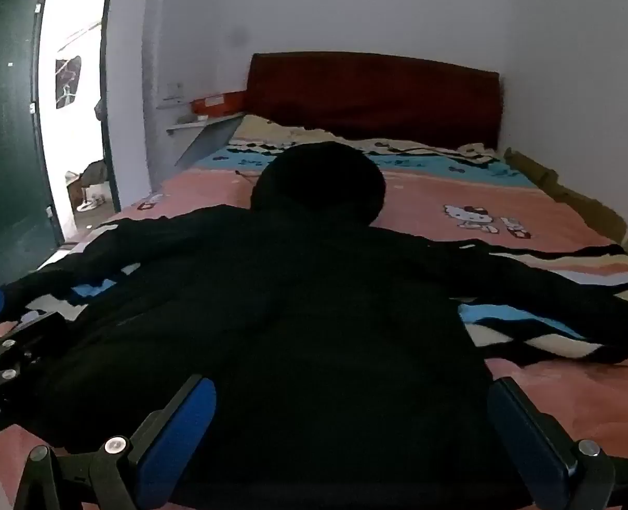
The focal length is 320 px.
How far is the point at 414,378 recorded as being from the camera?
24.3cm

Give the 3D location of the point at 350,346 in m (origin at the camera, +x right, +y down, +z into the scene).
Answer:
(0.034, 0.086, 0.290)

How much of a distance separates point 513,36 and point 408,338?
1.887 meters

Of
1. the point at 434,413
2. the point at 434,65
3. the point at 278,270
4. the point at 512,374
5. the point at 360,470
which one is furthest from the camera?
the point at 434,65

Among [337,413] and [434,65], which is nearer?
[337,413]

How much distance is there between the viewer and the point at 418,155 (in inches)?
54.13

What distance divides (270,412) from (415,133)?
1735 millimetres

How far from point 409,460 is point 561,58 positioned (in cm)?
148.2

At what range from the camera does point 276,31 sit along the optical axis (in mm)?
1591

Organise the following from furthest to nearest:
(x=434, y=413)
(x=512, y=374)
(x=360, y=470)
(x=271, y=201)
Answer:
(x=271, y=201) > (x=512, y=374) > (x=434, y=413) > (x=360, y=470)

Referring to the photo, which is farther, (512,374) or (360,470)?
(512,374)

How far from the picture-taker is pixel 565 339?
30.4 centimetres

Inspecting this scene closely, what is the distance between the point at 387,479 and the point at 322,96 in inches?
70.52

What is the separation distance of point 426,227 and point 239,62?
1.671 metres

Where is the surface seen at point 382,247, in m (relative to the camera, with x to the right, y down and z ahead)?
(0.118, -0.013, 0.543)

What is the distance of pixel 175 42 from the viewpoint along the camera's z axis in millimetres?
1290

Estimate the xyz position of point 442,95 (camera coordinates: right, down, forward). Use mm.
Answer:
(686, -915, 1528)

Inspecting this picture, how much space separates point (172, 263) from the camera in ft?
1.621

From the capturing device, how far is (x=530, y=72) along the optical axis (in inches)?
43.92

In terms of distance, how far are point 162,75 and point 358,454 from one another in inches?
67.36

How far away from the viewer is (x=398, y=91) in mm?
1559

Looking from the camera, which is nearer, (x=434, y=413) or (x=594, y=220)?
(x=434, y=413)

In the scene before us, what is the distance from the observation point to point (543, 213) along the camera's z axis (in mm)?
841
